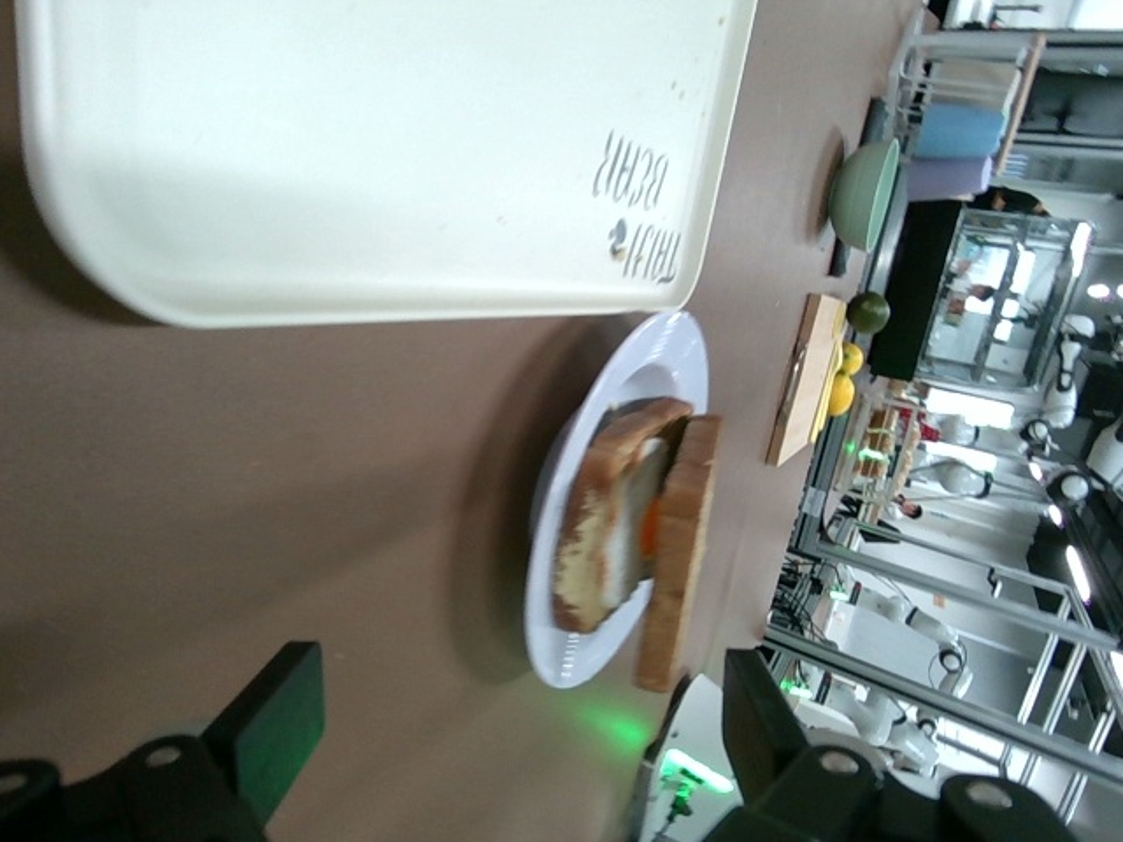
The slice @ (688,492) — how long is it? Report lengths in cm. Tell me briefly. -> Somewhere around 14.6 cm.
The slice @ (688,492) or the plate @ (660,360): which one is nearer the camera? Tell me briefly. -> The slice is the nearer one.
